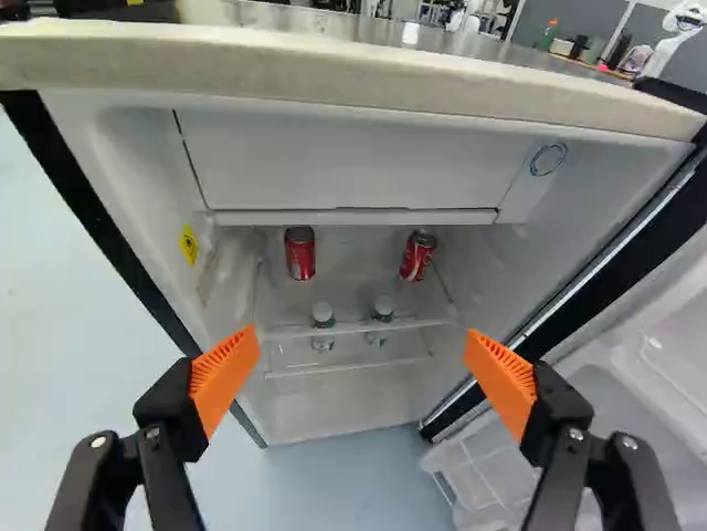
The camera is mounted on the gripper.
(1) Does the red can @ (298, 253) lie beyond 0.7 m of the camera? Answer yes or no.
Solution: No
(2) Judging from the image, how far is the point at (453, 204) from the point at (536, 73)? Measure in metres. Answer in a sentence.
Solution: A straight line from the point at (453, 204) to the point at (536, 73) would be 0.156 m long.
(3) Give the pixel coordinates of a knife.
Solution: I don't see any knife in this image.
